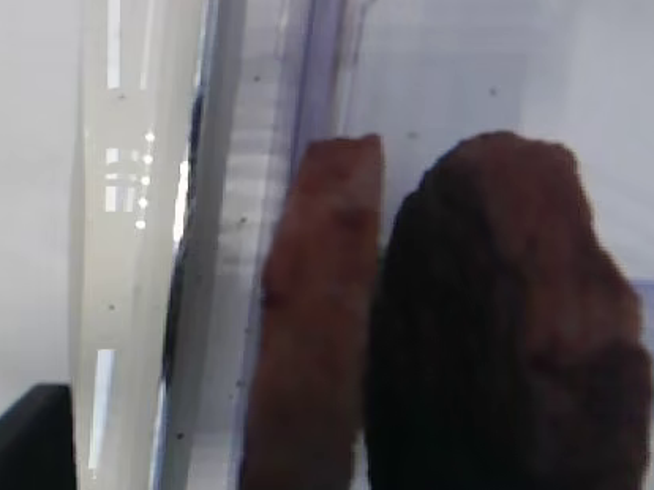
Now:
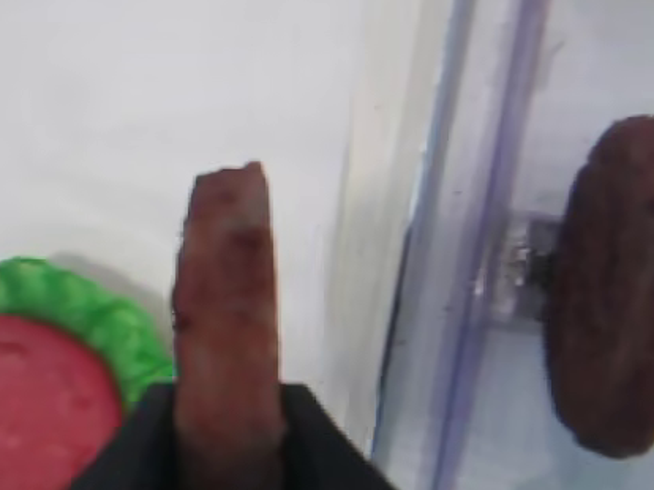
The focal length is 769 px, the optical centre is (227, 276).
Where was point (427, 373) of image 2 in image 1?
[220, 472]
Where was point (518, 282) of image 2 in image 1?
hidden
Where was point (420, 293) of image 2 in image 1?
[203, 364]
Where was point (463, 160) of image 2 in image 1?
[249, 172]
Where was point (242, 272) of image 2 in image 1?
moved
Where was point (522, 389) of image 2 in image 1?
hidden
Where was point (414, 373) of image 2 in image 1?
[203, 474]
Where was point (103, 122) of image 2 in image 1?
out of view
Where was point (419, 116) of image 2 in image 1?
[181, 108]
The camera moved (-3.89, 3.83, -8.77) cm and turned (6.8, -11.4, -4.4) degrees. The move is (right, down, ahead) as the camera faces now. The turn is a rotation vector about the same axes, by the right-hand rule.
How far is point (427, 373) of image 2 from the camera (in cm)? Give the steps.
In image 1: (220, 472)
Lens distortion: small
With the camera's turn undone = (220, 472) rotated by (-6.8, 11.4, 4.4) degrees = (358, 582)
Disparity in y = 582 − 373 = 209 px
Pixels from centre = 582 − 276 = 306 px
Depth = (focal length × move down − pixels from centre × move ahead) / disparity = (769 × 3.83 − 306 × (-8.77)) / 209 = (2945.27 − (-2683.62)) / 209 = 5628.89 / 209 = 26.9 cm
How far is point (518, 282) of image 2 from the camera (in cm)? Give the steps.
In image 1: hidden, so can't triangulate
Depth ≈ 26.2 cm
